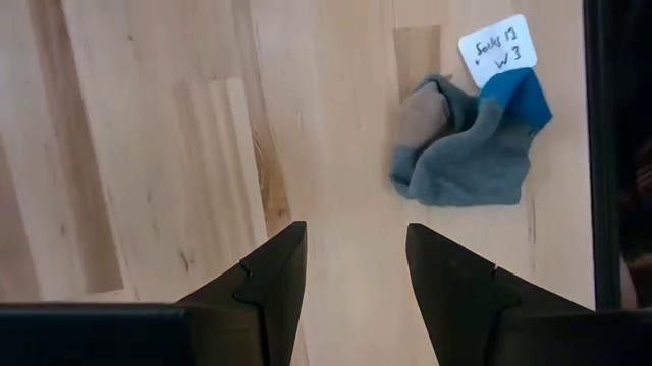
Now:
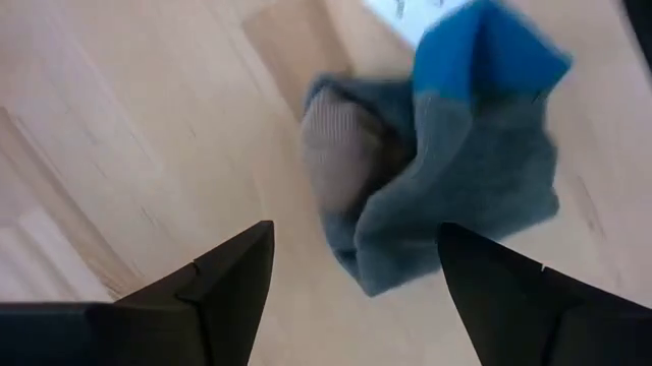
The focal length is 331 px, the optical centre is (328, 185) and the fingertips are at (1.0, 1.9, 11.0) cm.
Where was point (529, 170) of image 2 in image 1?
[513, 171]
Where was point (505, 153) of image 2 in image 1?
[503, 157]
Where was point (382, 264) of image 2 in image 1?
[425, 183]
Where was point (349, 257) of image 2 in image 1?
[398, 180]
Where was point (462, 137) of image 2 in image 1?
[490, 134]
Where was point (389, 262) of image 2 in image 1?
[428, 184]
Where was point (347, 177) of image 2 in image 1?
[423, 132]
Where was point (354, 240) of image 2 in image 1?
[416, 163]
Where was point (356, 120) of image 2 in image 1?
[441, 103]
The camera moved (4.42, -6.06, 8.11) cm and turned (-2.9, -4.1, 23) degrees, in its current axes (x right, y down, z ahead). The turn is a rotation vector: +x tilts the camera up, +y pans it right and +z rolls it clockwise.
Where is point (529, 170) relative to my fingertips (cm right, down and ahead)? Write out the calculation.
Same point in image 1: (513, 171)
Lens distortion: small
Corrected for the turn = (513, 171) rotated by (2.9, 4.1, -23) degrees = (522, 74)
Shift in y = 74 - 170 = -96 px
Pixels from centre = 74 - 185 = -111 px
Depth = (focal length * move down - pixels from centre * move ahead) / shift = (331 * (-6.06) - (-111) * 8.11) / (-96) = (-2005.86 - (-900.21)) / (-96) = -1105.65 / (-96) = 11.5 cm
Right of the camera = (x - centre x) * depth / focal length = (529 - 328) * 11.5 / 331 = 7.0 cm
Down from the camera = (y - centre y) * depth / focal length = (170 - 185) * 11.5 / 331 = -0.5 cm
Offset = (right, down, depth) - fingertips = (7.0, -0.5, 11.5) - (1.0, 1.9, 11.0) = (6.0, -2.4, 0.5) cm
Would the fingertips close on that exact spot? no
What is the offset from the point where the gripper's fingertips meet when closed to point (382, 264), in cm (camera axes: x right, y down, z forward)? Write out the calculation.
Same point in image 1: (425, 183)
Lens distortion: small
Corrected for the turn = (425, 183) rotated by (2.9, 4.1, -23) degrees = (439, 123)
Shift in y = 123 - 264 = -141 px
Pixels from centre = 123 - 185 = -62 px
Depth = (focal length * move down - pixels from centre * move ahead) / shift = (331 * (-6.06) - (-62) * 8.11) / (-141) = (-2005.86 - (-502.82)) / (-141) = -1503.04 / (-141) = 10.7 cm
Right of the camera = (x - centre x) * depth / focal length = (382 - 328) * 10.7 / 331 = 1.7 cm
Down from the camera = (y - centre y) * depth / focal length = (264 - 185) * 10.7 / 331 = 2.6 cm
Offset = (right, down, depth) - fingertips = (1.7, 2.6, 10.7) - (1.0, 1.9, 11.0) = (0.7, 0.7, -0.3) cm
Would the fingertips close on that exact spot? yes
